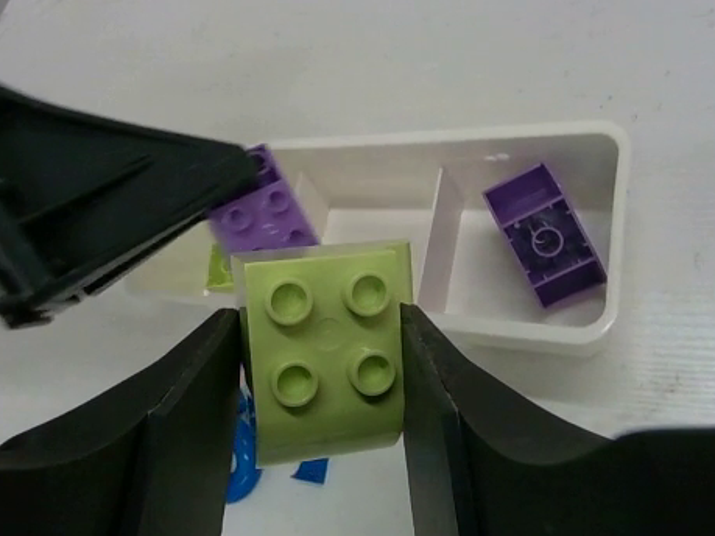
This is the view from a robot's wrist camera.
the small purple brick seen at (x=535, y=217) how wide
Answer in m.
0.030 m
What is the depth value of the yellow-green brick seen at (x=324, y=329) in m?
0.125 m
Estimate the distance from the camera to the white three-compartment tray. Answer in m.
0.346 m
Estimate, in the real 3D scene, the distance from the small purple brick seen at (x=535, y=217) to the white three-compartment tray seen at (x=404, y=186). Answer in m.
0.093 m
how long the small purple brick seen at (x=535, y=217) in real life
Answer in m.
0.058 m
